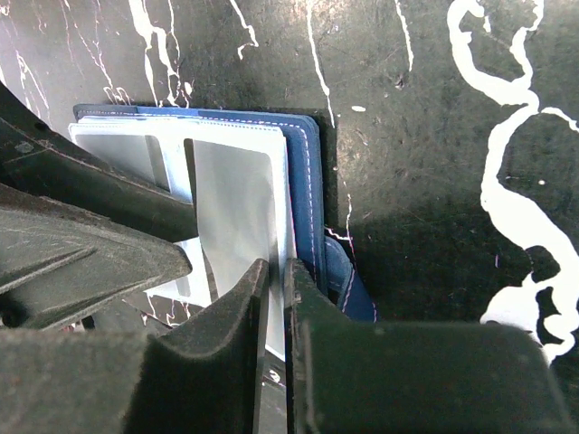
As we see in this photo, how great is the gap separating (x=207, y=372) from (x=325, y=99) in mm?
95

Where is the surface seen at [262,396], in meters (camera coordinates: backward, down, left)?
(-0.220, 0.102, 0.015)

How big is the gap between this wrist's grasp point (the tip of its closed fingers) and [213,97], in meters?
0.071

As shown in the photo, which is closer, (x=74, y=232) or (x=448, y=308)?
(x=448, y=308)

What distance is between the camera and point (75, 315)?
15.2 cm

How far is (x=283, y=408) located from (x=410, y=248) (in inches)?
5.32

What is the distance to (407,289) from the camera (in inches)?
5.00

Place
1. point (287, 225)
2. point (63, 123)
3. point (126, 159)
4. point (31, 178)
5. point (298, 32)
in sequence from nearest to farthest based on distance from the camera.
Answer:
point (298, 32) < point (287, 225) < point (31, 178) < point (126, 159) < point (63, 123)

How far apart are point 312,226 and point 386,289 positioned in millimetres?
33

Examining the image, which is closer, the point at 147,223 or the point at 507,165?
the point at 507,165

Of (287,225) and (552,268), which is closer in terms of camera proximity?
(552,268)

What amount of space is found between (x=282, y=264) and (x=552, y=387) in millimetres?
119

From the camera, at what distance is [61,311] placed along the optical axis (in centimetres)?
15.6

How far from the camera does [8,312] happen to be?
15.3cm

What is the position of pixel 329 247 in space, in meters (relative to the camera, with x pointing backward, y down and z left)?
(-0.141, 0.011, -0.014)

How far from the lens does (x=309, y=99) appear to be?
12.6cm

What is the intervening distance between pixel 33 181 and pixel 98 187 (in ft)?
0.083

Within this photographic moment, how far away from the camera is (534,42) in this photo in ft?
0.273

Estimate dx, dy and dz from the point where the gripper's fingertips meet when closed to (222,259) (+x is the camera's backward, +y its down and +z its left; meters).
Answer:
(-0.027, 0.000, 0.025)

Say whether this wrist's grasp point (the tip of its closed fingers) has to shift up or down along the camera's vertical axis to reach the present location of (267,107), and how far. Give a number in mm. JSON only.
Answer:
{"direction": "up", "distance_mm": 58}

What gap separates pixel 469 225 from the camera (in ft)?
0.349

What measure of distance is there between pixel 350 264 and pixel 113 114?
148 mm

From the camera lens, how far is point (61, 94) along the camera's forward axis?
9.38 inches

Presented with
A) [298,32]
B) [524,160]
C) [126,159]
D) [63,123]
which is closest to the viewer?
[524,160]

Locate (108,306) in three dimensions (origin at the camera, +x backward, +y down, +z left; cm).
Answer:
(-33.1, 7.6, 15.3)

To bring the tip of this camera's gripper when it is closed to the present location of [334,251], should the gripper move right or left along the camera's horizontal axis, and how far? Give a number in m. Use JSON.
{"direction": "right", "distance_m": 0.021}

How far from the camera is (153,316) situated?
270mm
